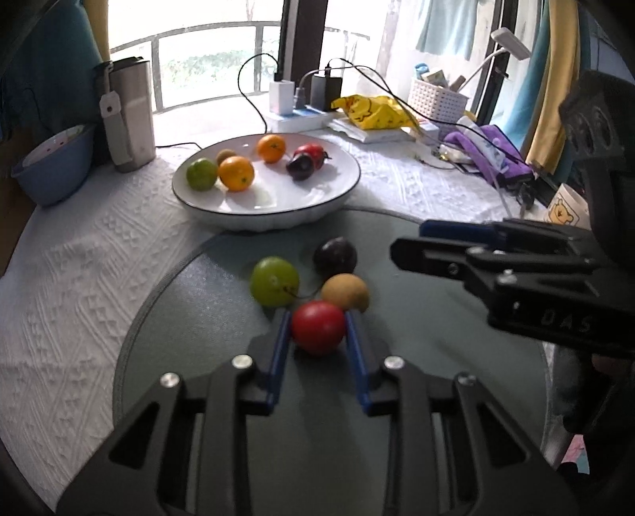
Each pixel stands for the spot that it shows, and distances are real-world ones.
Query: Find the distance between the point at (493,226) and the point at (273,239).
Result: 158 millimeters.
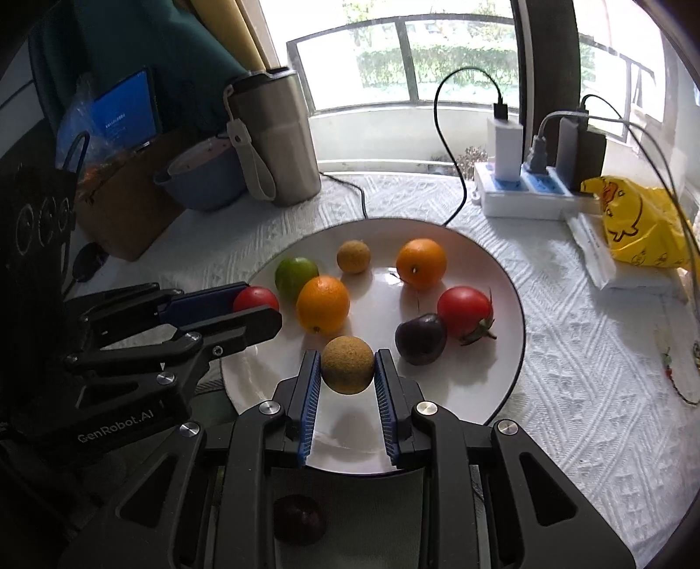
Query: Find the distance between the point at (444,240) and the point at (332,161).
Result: 1874 millimeters.
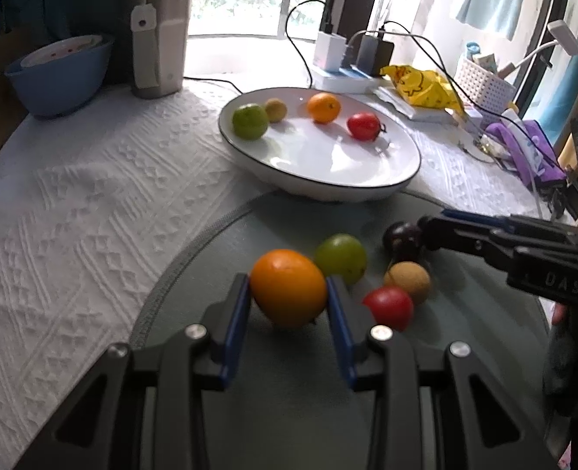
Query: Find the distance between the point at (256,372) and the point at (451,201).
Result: 231 millimeters.
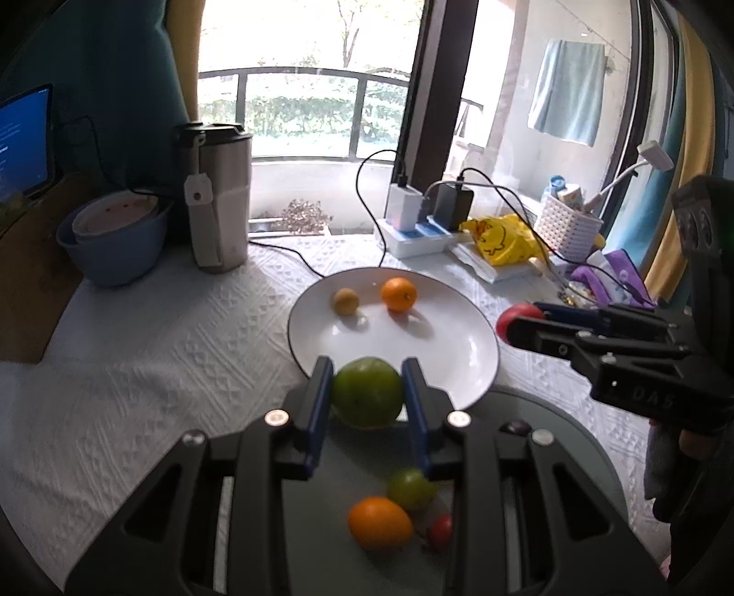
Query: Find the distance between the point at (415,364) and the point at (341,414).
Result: 38 millimeters.
